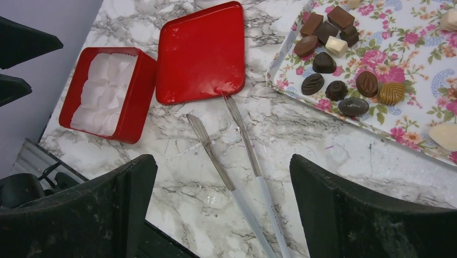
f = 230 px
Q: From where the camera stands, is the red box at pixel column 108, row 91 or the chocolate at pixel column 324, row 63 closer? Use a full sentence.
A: For the red box at pixel column 108, row 91 versus the chocolate at pixel column 324, row 63, closer to the camera is the chocolate.
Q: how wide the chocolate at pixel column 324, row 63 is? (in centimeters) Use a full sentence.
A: From the image, the width of the chocolate at pixel column 324, row 63 is estimated at 3.0 centimeters.
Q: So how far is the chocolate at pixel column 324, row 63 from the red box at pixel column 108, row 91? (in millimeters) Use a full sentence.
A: Taking depth into account, the chocolate at pixel column 324, row 63 and the red box at pixel column 108, row 91 are 433 millimeters apart.
